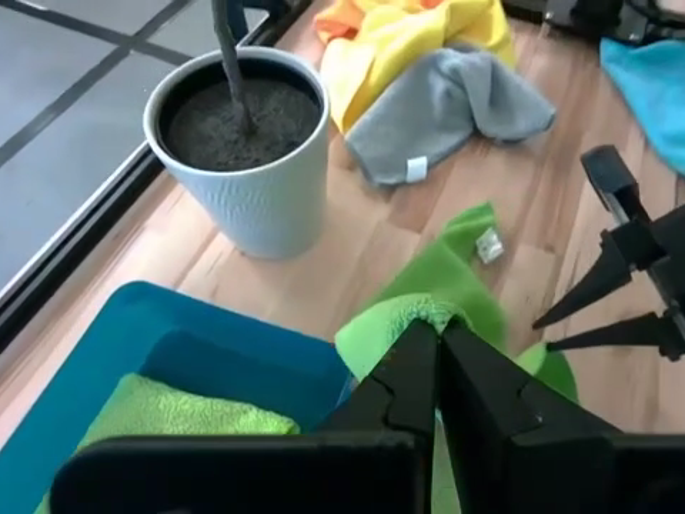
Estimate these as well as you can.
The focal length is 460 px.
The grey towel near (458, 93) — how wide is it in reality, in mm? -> ~103mm.
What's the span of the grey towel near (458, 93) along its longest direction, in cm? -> ~19.7cm.
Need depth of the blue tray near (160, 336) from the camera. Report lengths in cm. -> ~38.6cm.
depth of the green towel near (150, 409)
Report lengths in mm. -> ~337mm.
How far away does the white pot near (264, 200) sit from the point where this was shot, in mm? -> ~334mm.
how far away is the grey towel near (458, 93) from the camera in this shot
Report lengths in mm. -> ~499mm.
